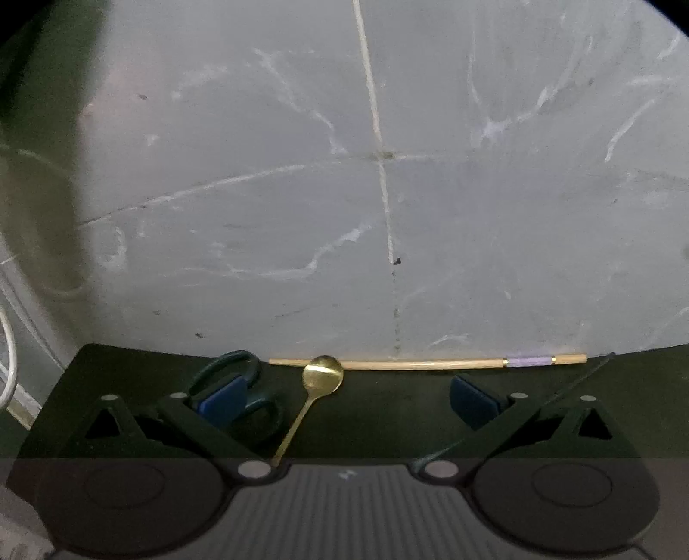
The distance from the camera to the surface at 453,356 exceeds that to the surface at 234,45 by 10.1 cm.
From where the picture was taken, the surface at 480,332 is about 18.5 cm away.
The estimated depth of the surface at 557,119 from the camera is 10.0 cm.
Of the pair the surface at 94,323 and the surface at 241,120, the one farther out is the surface at 94,323.
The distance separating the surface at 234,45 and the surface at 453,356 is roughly 21.7 cm.
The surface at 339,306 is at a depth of 19.0 cm.
